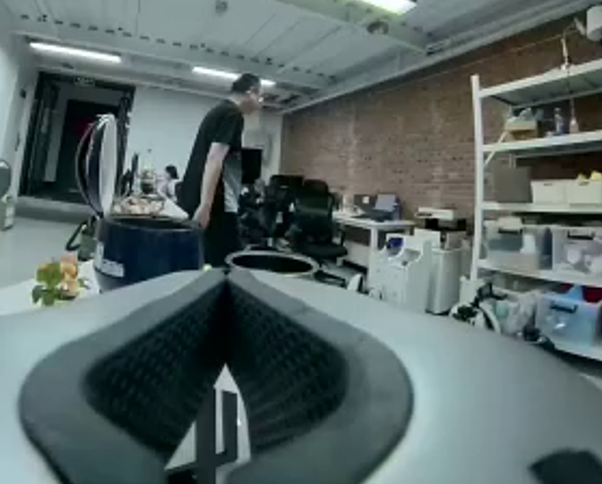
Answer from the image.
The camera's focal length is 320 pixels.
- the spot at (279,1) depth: 226.0 cm.
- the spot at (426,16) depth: 278.4 cm.
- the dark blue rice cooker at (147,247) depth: 70.3 cm.
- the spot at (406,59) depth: 349.6 cm.
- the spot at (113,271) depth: 69.9 cm.
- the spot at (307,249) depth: 352.0 cm.
